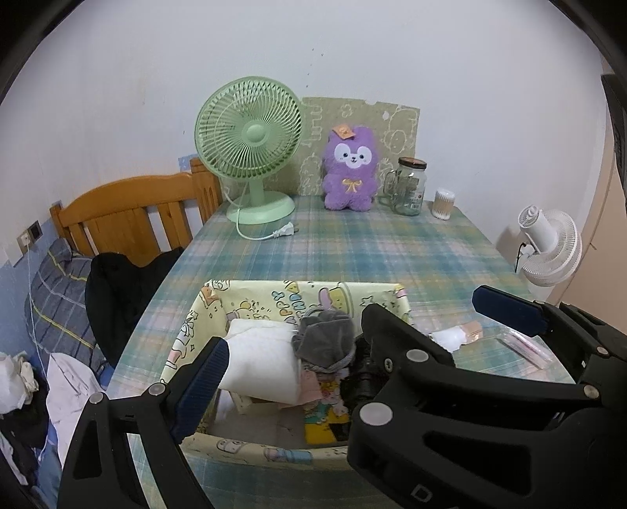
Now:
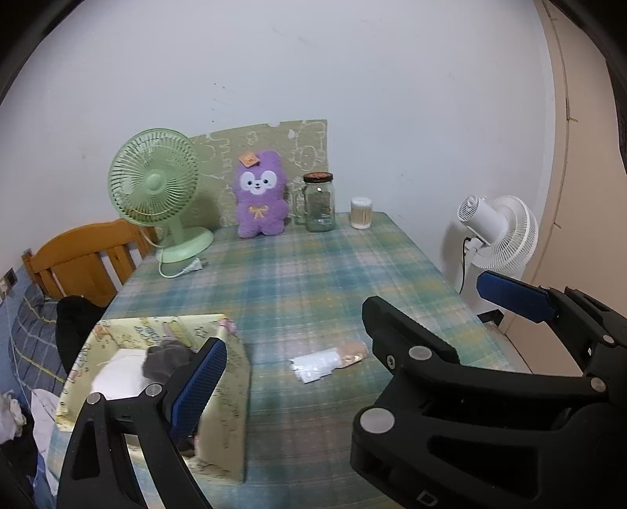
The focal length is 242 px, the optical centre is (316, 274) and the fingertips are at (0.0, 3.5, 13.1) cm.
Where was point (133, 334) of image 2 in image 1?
[263, 300]
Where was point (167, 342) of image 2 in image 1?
[328, 312]
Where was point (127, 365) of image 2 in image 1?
[263, 341]
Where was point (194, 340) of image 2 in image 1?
[352, 310]
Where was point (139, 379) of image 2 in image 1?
[288, 359]
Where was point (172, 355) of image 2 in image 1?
[339, 328]
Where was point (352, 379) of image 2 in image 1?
[472, 354]
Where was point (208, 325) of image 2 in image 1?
[380, 295]
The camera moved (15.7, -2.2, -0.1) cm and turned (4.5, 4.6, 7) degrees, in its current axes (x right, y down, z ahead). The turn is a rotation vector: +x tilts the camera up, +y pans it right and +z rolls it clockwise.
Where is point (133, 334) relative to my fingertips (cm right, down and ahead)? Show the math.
Match in image 1: (263, 300)
Lens distortion: too large to triangulate
Estimated depth ~ 22.4 cm
Right of the camera ~ -22.2 cm
Down from the camera ~ 7.3 cm
Offset = (right, down, depth) - fingertips = (-22.2, 7.3, 22.4) - (0.0, 3.5, 13.1) = (-22.2, 3.8, 9.3) cm
Between the fingers? no
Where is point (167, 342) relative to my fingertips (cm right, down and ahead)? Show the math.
Match in image 1: (328, 312)
Lens distortion: too large to triangulate
Estimated depth ~ 21.6 cm
Right of the camera ~ -16.0 cm
Down from the camera ~ 7.3 cm
Offset = (right, down, depth) - fingertips = (-16.0, 7.3, 21.6) - (0.0, 3.5, 13.1) = (-16.0, 3.8, 8.5) cm
Between the fingers? no
